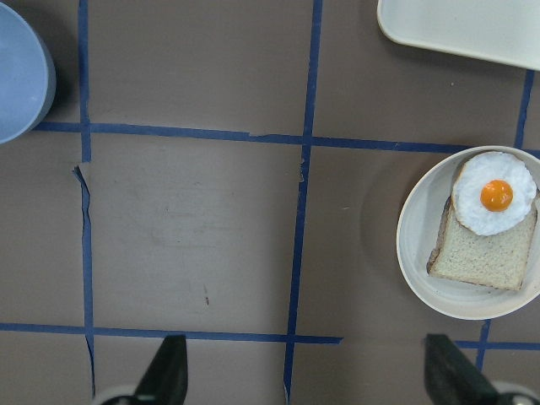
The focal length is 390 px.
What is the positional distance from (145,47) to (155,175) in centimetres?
13.4

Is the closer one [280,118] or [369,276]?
[280,118]

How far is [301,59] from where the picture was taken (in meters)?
0.416

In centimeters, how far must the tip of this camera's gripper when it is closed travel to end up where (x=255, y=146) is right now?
29.8

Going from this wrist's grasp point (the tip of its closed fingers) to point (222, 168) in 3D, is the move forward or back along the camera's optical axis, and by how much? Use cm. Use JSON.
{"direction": "forward", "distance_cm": 27.3}

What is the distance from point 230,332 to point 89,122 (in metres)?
0.286

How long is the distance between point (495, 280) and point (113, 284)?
0.440 meters

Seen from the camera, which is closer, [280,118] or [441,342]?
[441,342]

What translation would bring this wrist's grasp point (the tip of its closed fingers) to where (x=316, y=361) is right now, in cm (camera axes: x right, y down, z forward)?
(4.2, 13.6, 32.1)

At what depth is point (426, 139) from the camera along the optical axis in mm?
437

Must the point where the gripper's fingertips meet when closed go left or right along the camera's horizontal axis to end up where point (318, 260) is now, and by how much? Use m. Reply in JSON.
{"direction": "right", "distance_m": 0.042}

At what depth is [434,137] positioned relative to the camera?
43.7 cm

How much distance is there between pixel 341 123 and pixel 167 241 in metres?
0.236

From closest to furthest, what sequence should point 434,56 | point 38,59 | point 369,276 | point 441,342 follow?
point 441,342 < point 38,59 < point 434,56 < point 369,276

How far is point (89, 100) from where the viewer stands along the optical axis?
16.32 inches

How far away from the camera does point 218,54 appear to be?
412 millimetres

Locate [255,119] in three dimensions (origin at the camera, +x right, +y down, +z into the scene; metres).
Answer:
(-0.019, -0.092, 0.425)

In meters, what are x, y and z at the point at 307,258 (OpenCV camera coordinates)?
(0.041, 0.064, 0.457)

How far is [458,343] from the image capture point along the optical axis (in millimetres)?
485

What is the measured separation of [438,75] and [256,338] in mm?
366

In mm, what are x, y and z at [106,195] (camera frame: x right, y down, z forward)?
(-183, -10, 434)

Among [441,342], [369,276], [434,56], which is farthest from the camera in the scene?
[369,276]

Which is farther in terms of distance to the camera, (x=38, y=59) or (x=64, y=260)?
(x=64, y=260)

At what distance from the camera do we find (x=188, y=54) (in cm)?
41.0

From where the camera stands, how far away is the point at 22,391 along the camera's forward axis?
47.3 cm

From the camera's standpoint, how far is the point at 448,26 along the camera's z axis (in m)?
0.413

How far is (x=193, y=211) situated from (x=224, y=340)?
162mm
